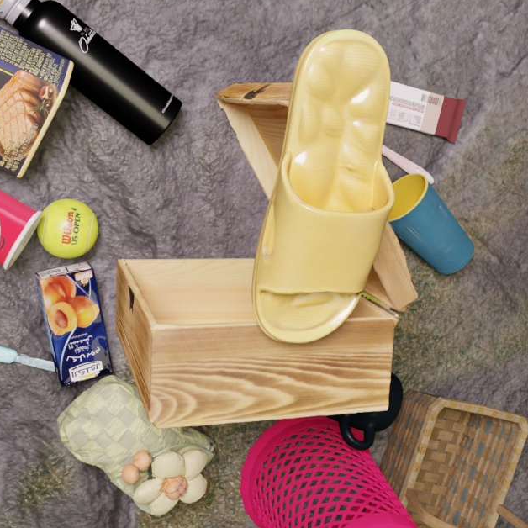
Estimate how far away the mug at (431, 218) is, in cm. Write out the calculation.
Edge pixels: (393, 181), (458, 271)
Real size across the view ≈ 13.8 cm
Size in the image = √((458 − 393)² + (271 − 181)²) = 111 px
Focal length ≈ 770 px
Distance = focal length × real size ÷ size in the image = 770 × 13.8 ÷ 111 = 95.7 cm
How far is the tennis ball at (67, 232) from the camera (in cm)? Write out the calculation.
Edge pixels: (36, 228), (99, 228)
Real size across the view ≈ 6.8 cm
Size in the image = 99 − 36 = 63 px
Distance = focal length × real size ÷ size in the image = 770 × 6.8 ÷ 63 = 83.1 cm
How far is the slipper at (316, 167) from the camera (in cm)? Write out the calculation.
Edge pixels: (364, 32), (296, 343)
Real size across the view ≈ 25.7 cm
Size in the image = √((364 − 296)² + (343 − 32)²) = 318 px
Distance = focal length × real size ÷ size in the image = 770 × 25.7 ÷ 318 = 62.2 cm
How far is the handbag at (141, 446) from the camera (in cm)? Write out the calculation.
Edge pixels: (77, 397), (203, 496)
Real size across the view ≈ 18.5 cm
Size in the image = √((203 − 77)² + (496 − 397)²) = 160 px
Distance = focal length × real size ÷ size in the image = 770 × 18.5 ÷ 160 = 89.0 cm
